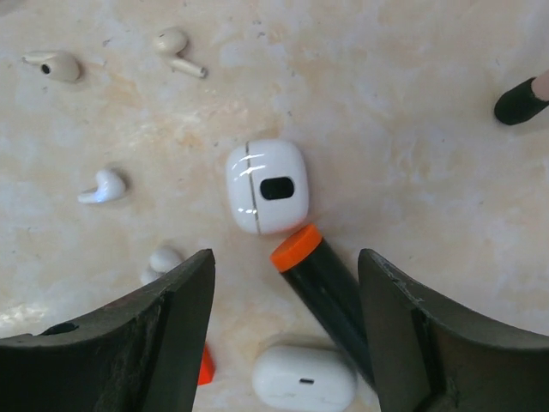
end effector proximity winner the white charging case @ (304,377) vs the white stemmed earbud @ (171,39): the white charging case
